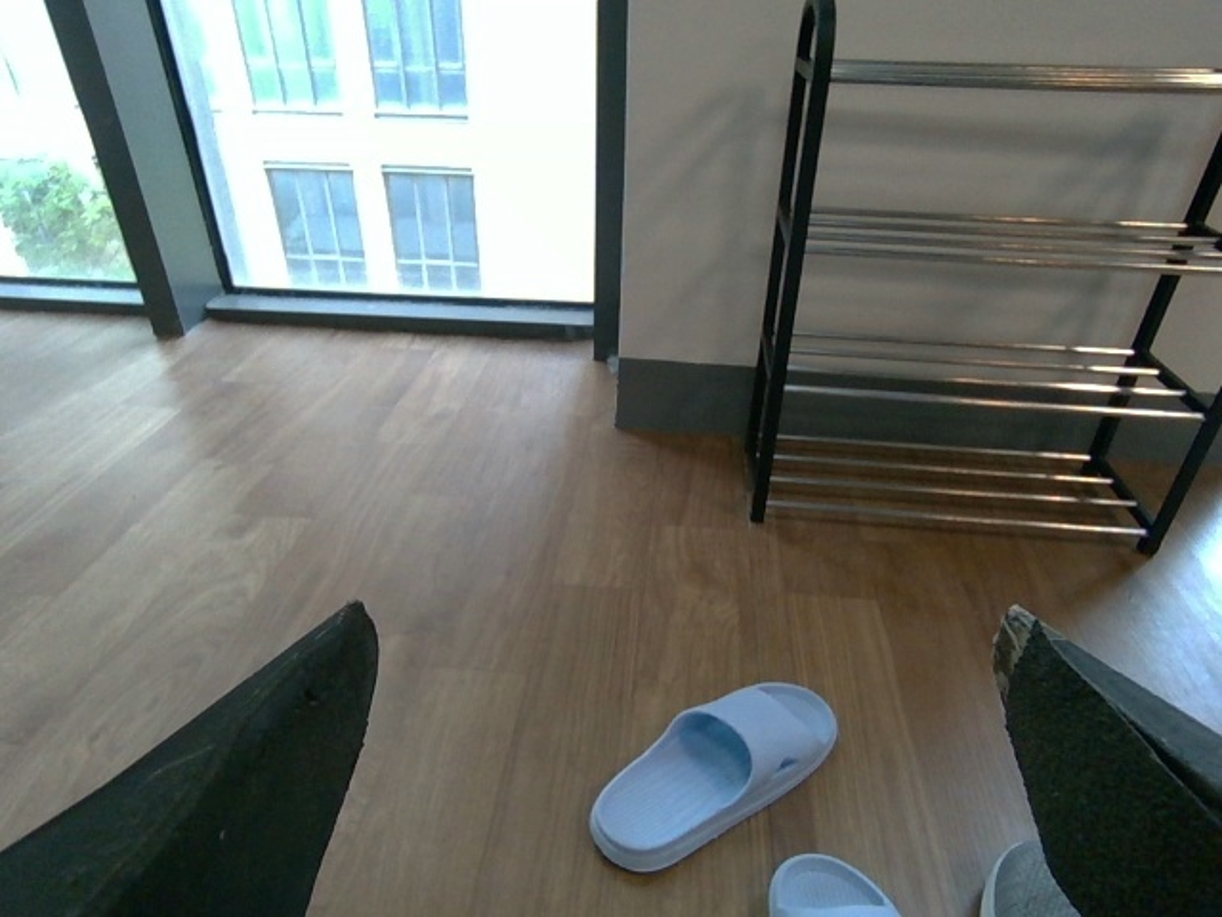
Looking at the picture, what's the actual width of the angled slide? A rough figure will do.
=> About 97 mm
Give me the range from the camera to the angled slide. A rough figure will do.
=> About 634 mm
